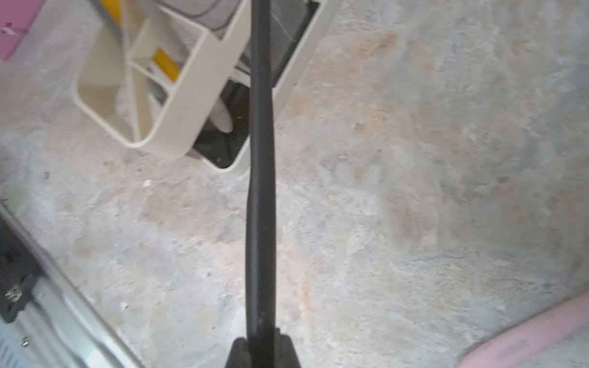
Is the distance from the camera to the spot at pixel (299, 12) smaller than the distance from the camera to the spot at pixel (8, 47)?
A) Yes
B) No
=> A)
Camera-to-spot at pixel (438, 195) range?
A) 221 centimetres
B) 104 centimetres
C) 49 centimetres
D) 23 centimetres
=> D)
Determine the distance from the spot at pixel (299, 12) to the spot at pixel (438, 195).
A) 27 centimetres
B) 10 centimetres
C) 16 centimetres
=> C)
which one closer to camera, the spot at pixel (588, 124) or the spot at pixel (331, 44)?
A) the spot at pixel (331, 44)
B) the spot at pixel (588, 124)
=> B)
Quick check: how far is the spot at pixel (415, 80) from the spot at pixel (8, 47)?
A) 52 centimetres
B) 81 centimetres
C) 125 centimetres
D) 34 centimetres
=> A)
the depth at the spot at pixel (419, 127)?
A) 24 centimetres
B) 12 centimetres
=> A)
